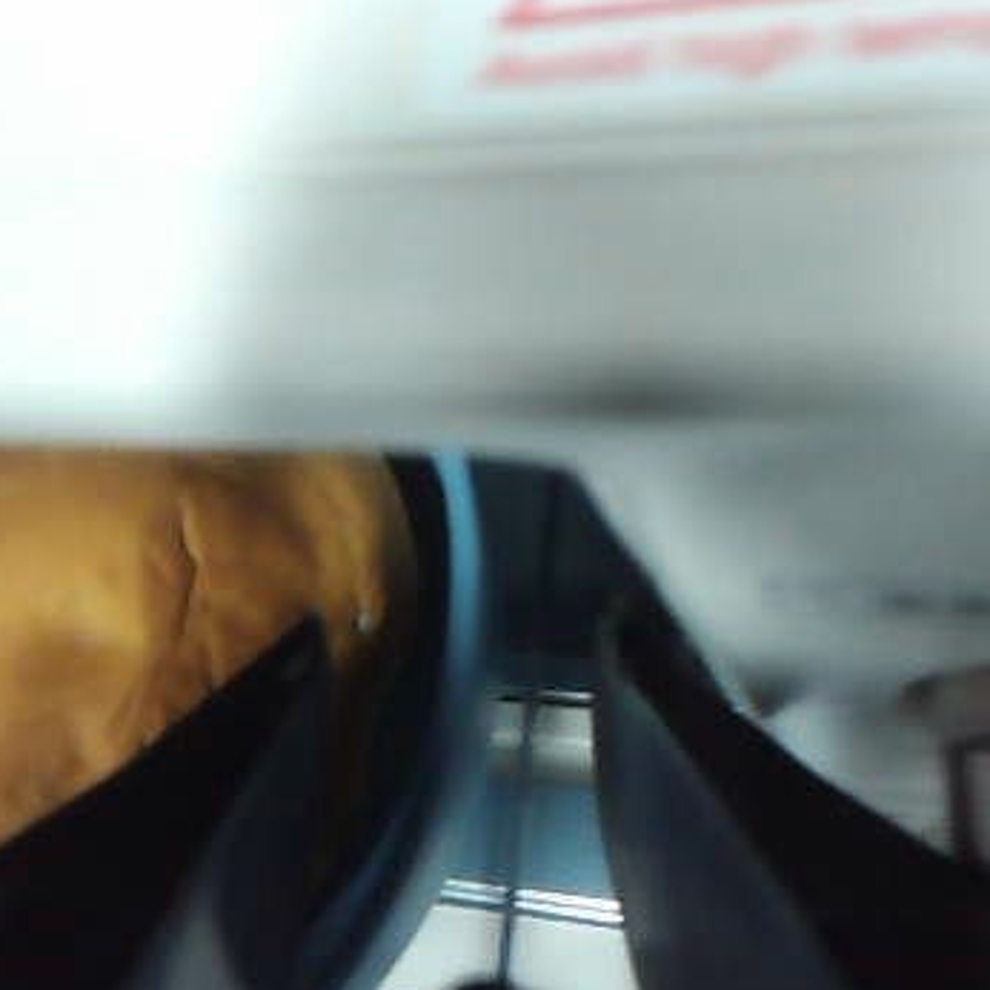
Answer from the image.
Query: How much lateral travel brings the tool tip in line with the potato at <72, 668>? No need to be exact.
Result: left: 39mm
